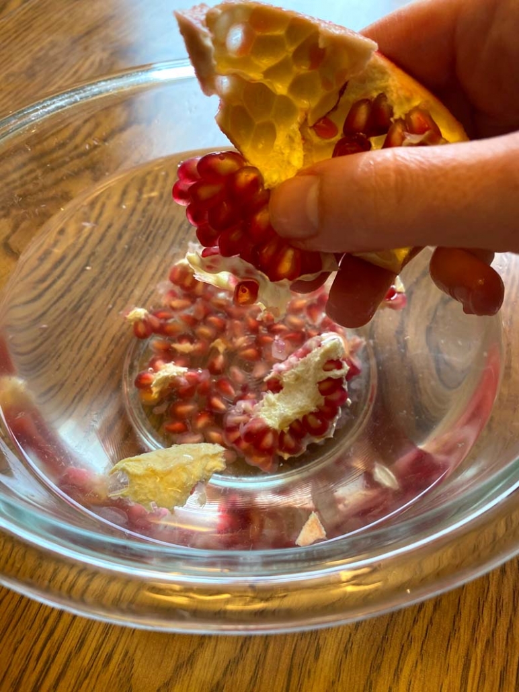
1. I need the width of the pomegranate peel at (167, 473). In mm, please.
The pomegranate peel at (167, 473): about 23 mm.
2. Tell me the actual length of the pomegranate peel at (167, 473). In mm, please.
I'd guess 47 mm.
